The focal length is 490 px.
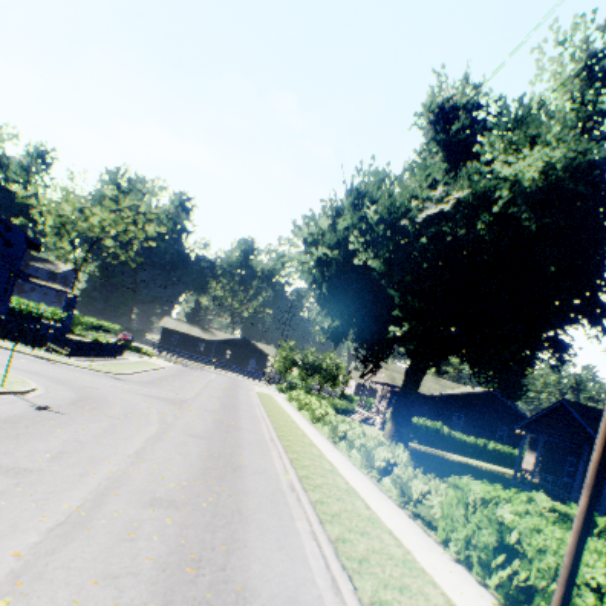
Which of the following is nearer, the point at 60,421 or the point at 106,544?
the point at 106,544

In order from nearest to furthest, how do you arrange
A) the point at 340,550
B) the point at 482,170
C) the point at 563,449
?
the point at 340,550 → the point at 482,170 → the point at 563,449

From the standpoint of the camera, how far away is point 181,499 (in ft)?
32.3

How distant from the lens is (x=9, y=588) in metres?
5.34

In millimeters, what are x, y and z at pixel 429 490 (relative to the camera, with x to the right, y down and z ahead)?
(3808, 5650, 13742)

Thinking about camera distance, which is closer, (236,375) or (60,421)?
(60,421)

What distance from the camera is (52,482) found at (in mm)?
9054

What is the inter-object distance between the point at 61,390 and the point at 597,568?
18.7 m

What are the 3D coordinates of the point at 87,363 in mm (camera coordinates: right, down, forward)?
(-13219, 4026, 31804)

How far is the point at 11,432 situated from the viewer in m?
11.7

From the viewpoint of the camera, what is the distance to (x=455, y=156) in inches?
1082

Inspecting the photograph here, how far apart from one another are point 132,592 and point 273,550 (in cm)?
307

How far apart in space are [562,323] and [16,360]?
108 ft

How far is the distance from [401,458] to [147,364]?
32.4 m

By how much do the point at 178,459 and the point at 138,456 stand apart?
1.13 m

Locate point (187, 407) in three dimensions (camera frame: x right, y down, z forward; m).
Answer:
(-5.57, 5.28, 24.19)

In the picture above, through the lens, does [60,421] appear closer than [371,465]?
Yes

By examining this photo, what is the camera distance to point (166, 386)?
31705 mm

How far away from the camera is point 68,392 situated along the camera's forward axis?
19368 millimetres

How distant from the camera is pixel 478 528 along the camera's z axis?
387 inches

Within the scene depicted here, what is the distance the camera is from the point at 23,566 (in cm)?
587

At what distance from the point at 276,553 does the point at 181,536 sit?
1655mm

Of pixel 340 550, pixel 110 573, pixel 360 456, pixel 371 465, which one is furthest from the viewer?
pixel 360 456
